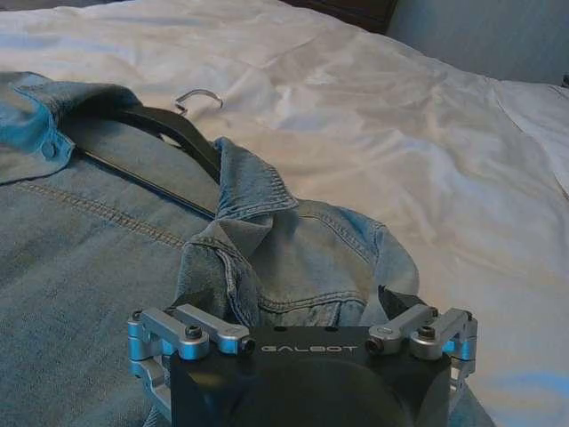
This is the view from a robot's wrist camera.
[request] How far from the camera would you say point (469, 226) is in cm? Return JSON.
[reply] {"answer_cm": 46}
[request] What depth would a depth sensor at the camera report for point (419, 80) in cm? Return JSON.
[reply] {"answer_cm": 101}
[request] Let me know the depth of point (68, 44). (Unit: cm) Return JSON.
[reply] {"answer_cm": 56}
